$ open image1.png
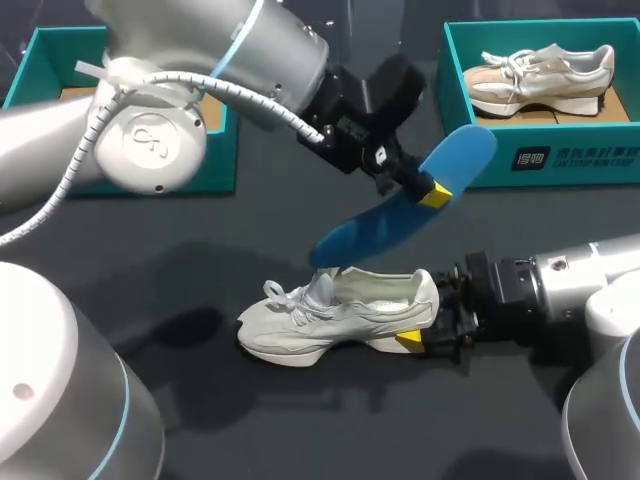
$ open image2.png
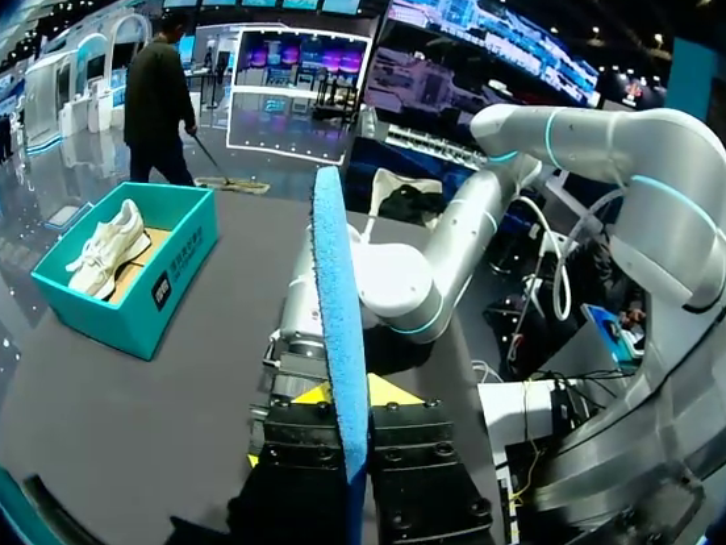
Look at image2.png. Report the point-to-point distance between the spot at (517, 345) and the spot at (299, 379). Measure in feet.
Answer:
5.2 ft
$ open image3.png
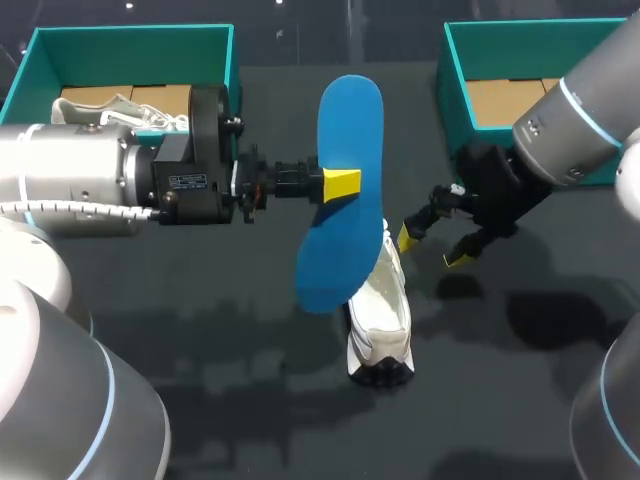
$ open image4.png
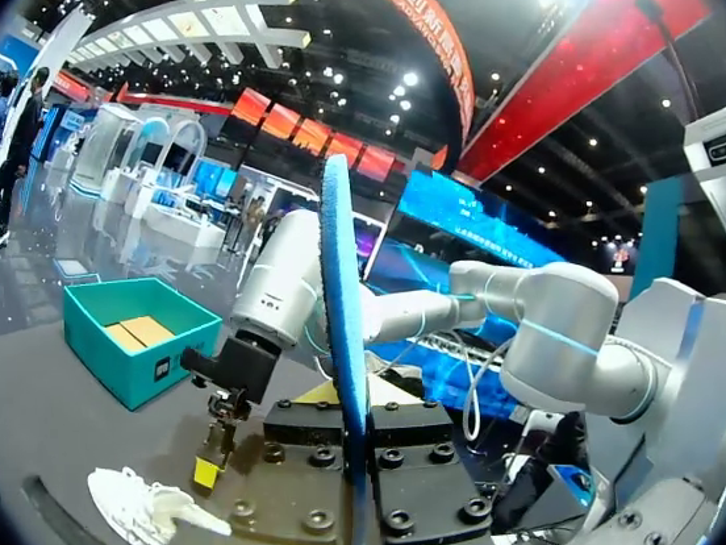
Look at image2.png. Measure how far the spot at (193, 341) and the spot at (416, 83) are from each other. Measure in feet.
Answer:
7.4 ft
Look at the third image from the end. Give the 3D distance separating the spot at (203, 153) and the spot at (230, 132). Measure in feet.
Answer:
3.0 ft
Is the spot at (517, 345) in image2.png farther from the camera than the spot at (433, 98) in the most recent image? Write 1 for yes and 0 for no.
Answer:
0
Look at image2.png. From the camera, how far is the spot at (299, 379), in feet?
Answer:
0.9 ft
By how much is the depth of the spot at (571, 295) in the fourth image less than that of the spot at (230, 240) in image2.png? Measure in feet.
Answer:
1.3 ft
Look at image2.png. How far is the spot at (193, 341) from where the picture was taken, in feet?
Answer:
1.4 ft
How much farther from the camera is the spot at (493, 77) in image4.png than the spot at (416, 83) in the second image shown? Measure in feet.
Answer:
5.7 ft
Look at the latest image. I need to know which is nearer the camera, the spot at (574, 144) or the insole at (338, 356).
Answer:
the insole at (338, 356)
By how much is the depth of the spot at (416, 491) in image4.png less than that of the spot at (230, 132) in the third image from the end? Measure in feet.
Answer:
12.2 ft
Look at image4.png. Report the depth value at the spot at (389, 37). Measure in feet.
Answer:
11.1 ft
